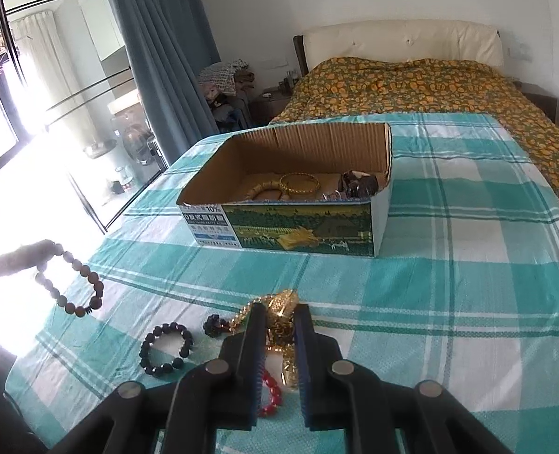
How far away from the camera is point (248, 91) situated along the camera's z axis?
2.39 meters

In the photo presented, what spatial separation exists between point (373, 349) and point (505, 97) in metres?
1.97

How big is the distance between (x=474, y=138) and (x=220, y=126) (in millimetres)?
2000

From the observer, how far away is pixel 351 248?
32.8cm

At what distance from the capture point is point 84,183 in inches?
100.32

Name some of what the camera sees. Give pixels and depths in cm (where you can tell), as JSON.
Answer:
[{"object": "bed", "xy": [446, 84], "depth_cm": 151.7}, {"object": "beige bead bracelet", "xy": [266, 186]}, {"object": "red bead string", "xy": [273, 391]}, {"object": "gold chain", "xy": [280, 306]}, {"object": "gold bangle", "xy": [299, 183]}, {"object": "black bead bracelet", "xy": [166, 348]}]

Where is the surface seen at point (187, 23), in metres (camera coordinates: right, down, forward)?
(-0.797, -1.802, 1.955)

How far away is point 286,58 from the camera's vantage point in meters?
2.23

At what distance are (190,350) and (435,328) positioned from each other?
0.26m

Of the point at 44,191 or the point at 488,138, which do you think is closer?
the point at 488,138

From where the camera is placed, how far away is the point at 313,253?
357mm

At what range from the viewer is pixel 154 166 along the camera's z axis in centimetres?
234.6

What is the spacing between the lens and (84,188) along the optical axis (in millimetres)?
2566

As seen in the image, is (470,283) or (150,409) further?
(470,283)

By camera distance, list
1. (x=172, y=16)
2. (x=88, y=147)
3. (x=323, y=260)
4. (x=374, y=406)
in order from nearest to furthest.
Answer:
(x=374, y=406) < (x=323, y=260) < (x=172, y=16) < (x=88, y=147)

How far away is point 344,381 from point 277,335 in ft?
0.17

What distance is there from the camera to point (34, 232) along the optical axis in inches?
79.32

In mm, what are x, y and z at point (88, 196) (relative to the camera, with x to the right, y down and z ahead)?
(-2095, -353, 2636)
